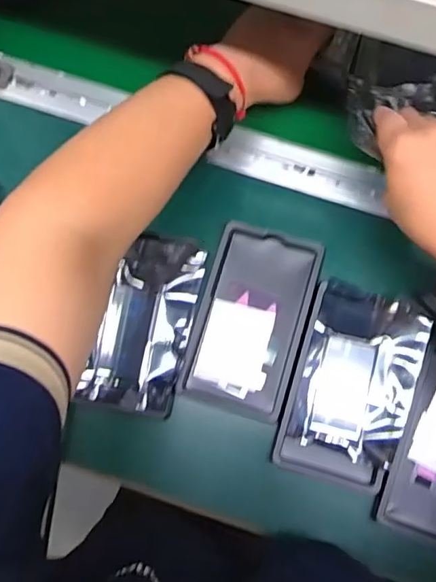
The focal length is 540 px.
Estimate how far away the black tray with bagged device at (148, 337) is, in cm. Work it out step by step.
Opposite edges: (163, 236), (121, 410)
Real span ~ 15.4 cm
Span in pixels = sqrt((163 - 121)**2 + (410 - 236)**2) = 179 px
Depth = focal length * real span / span in pixels = 540 * 15.4 / 179 = 46.5 cm
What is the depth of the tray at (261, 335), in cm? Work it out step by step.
Opposite edges: (275, 232), (226, 409)
Real span ~ 16.2 cm
Span in pixels = sqrt((275 - 226)**2 + (409 - 232)**2) = 184 px
Depth = focal length * real span / span in pixels = 540 * 16.2 / 184 = 47.5 cm
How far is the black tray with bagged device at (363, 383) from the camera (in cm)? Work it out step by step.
Opposite edges: (379, 294), (329, 475)
Real span ~ 15.9 cm
Span in pixels = sqrt((379 - 329)**2 + (475 - 294)**2) = 188 px
Depth = focal length * real span / span in pixels = 540 * 15.9 / 188 = 45.7 cm
